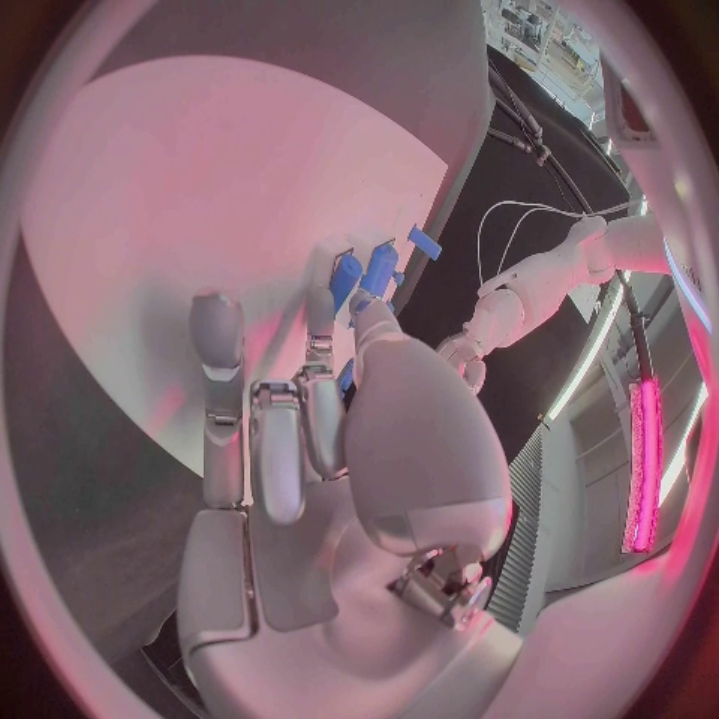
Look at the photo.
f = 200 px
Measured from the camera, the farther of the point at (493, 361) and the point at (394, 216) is the point at (493, 361).
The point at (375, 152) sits 9.3 cm from the camera.
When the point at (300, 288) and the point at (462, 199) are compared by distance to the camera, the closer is the point at (300, 288).
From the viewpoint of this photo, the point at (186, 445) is 8.4 cm away.
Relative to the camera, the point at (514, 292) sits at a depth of 30.5 cm.
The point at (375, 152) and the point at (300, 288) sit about 7.9 cm from each other.
